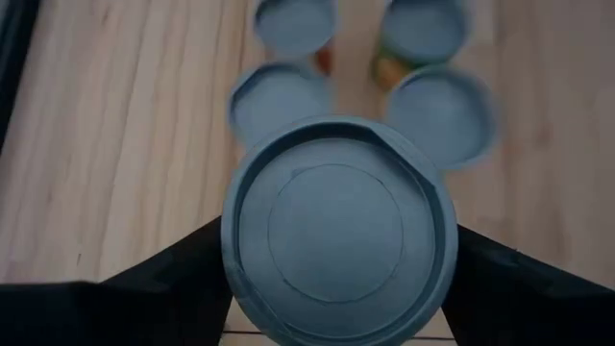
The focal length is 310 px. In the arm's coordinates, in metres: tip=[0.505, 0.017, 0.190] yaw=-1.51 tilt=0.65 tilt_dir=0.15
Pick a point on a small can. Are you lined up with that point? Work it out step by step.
Small can: pixel (424, 29)
Spot straight below the gripper: (338, 230)
Error right in the image ≈ 0.069 m
Error up in the image ≈ 0.156 m
Image right, in the arm's axes = (cos(yaw), sin(yaw)) = (cos(-1.51), sin(-1.51)) = (0.061, -0.998)
Image up, in the arm's axes = (-sin(yaw), cos(yaw)) = (0.998, 0.061)
Move = error right × image right + error up × image up = 0.069 × (0.061, -0.998) + 0.156 × (0.998, 0.061) = (0.160, -0.059) m
Target = tip + move = (0.505, 0.017) + (0.160, -0.059) = (0.665, -0.042) m
Distance to move = √(0.160² + (-0.059)²) = 0.171 m
Lined up (within 0.02 m)? 0.171 ≥ 0.02, so no
